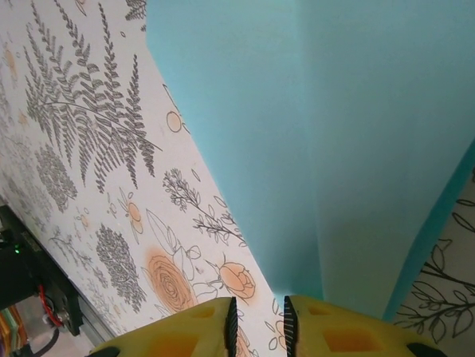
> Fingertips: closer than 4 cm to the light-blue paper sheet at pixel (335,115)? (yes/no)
No.
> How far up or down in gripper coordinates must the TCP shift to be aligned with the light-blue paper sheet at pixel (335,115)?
Up by 5.6 cm.
